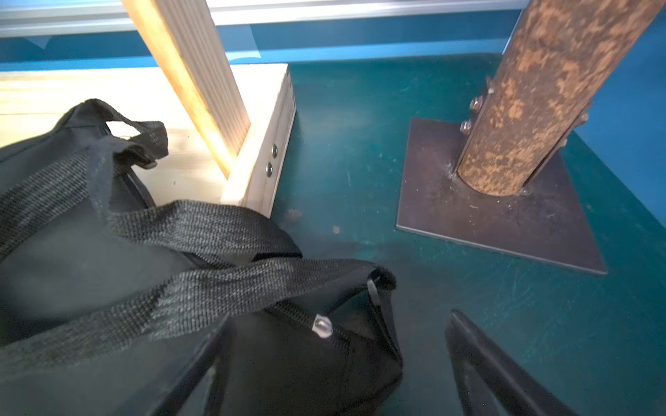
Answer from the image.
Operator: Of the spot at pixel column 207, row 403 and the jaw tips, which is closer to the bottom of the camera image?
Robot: the spot at pixel column 207, row 403
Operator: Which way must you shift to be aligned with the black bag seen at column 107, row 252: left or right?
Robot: left
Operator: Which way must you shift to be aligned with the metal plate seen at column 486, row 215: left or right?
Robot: right
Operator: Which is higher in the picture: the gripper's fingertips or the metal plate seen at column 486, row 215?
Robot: the metal plate seen at column 486, row 215
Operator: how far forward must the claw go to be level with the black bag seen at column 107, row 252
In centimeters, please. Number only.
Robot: 3.1
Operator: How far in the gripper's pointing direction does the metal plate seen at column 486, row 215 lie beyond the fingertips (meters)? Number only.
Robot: 0.112
